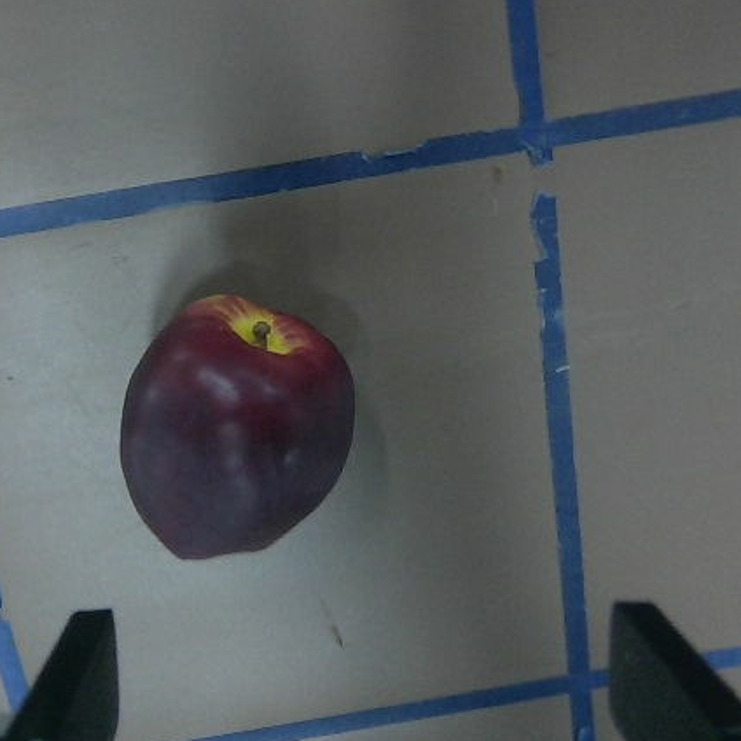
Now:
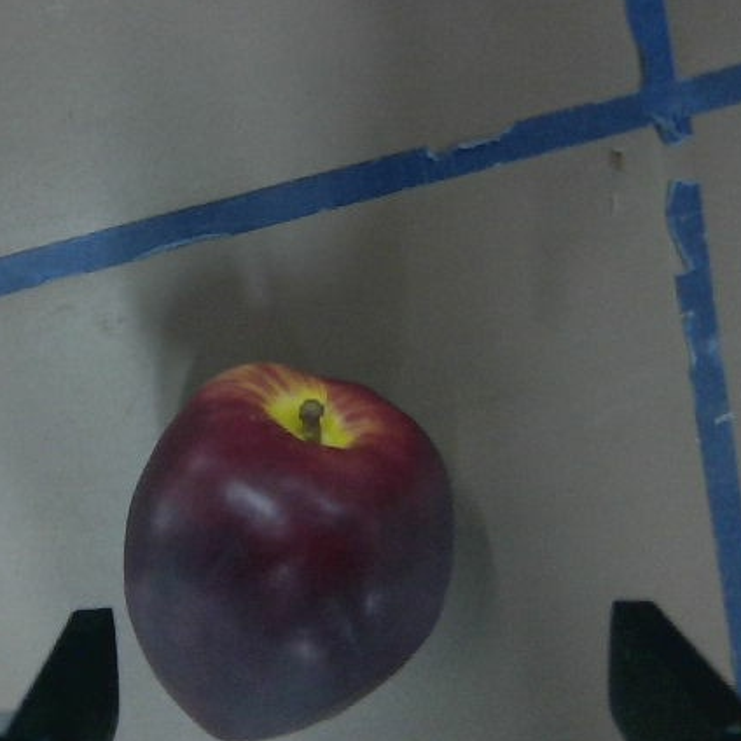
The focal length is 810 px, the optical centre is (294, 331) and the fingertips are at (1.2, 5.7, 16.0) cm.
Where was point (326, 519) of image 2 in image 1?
[266, 397]
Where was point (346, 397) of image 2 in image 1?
[287, 323]
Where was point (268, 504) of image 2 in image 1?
[227, 383]
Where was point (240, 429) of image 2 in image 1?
[211, 334]
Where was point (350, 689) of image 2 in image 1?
[271, 514]
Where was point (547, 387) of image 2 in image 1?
[436, 334]
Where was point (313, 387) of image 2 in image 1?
[264, 314]
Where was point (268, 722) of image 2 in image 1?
[211, 541]
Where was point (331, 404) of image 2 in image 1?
[276, 326]
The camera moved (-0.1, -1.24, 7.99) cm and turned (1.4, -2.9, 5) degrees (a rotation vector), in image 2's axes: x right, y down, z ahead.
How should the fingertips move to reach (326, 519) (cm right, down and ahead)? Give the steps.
Same point in image 1: (266, 397)
Lens distortion: small
Without the rotation = (266, 397) rotated by (-1.4, 2.9, -5) degrees = (314, 417)
Disparity in y = 417 - 519 = -102 px
Pixels from centre = 417 - 331 = 86 px
Depth = (focal length * move down - pixels from centre * move ahead) / disparity = (810 * (-1.24) - 86 * 7.99) / (-102) = (-1004.4 - 687.14) / (-102) = -1691.54 / (-102) = 16.6 cm
Right of the camera = (x - centre x) * depth / focal length = (326 - 294) * 16.6 / 810 = 0.7 cm
Down from the camera = (y - centre y) * depth / focal length = (519 - 331) * 16.6 / 810 = 3.9 cm
From the fingertips = (right, down, depth) - fingertips = (0.7, 3.9, 16.6) - (1.2, 5.7, 16.0) = (-0.5, -1.8, 0.6) cm
Between the fingers? no
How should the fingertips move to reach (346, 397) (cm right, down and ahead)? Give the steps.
Same point in image 1: (287, 323)
Lens distortion: small
Without the rotation = (287, 323) rotated by (-1.4, 2.9, -5) degrees = (328, 342)
Disparity in y = 342 - 397 = -55 px
Pixels from centre = 342 - 331 = 11 px
Depth = (focal length * move down - pixels from centre * move ahead) / disparity = (810 * (-1.24) - 11 * 7.99) / (-55) = (-1004.4 - 87.89) / (-55) = -1092.29 / (-55) = 19.9 cm
Right of the camera = (x - centre x) * depth / focal length = (346 - 294) * 19.9 / 810 = 1.3 cm
Down from the camera = (y - centre y) * depth / focal length = (397 - 331) * 19.9 / 810 = 1.6 cm
From the fingertips = (right, down, depth) - fingertips = (1.3, 1.6, 19.9) - (1.2, 5.7, 16.0) = (0.1, -4.1, 3.9) cm
Between the fingers? no
